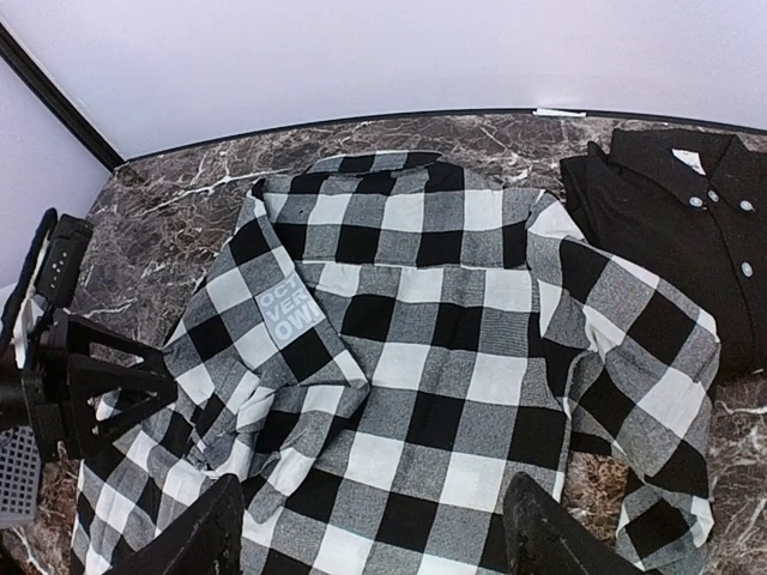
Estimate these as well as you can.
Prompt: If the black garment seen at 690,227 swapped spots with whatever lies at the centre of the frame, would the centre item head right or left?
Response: right

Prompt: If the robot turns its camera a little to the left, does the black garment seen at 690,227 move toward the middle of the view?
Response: no

